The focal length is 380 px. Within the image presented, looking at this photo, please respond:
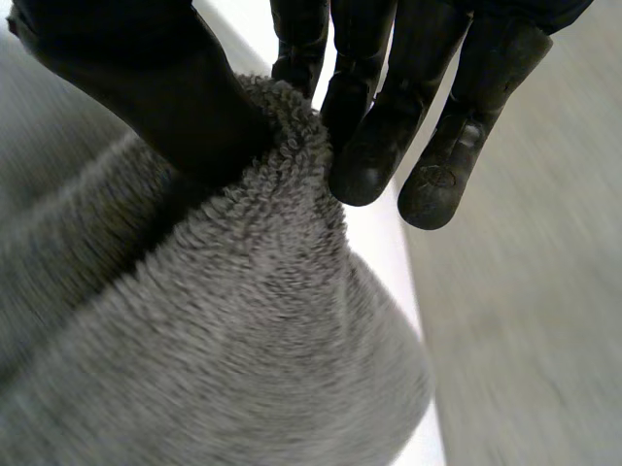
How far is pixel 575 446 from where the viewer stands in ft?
1.539

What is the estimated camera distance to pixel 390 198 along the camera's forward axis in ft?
2.300
